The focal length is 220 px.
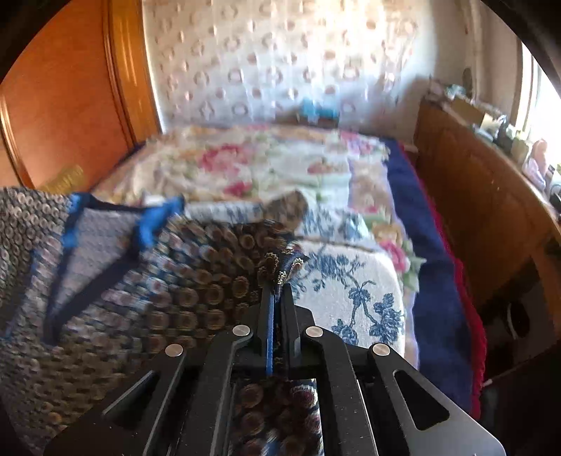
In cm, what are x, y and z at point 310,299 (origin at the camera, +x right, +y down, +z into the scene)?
(2.8, 5.1, 16.0)

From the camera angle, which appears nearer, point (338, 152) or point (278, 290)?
point (278, 290)

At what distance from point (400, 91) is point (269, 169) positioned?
56.13 inches

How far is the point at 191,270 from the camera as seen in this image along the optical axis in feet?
0.568

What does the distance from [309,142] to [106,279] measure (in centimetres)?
99.8

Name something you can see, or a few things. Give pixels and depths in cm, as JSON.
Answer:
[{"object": "blue-and-white floral cloth", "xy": [351, 287], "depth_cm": 16.4}]

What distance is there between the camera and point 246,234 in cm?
19.4

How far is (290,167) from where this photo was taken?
0.833 m

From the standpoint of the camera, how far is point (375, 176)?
76.1cm

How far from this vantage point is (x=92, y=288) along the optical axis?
0.525ft

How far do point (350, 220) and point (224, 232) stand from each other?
0.372 meters

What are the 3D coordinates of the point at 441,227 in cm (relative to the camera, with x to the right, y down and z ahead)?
(56.0, -1.6, 56.8)

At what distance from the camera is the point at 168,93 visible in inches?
62.09

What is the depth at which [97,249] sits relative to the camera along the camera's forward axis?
0.659 feet

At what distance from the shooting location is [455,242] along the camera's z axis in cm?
93.7

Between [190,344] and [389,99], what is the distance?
1926 mm

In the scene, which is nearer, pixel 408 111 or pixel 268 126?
pixel 268 126

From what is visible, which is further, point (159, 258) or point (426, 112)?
point (426, 112)
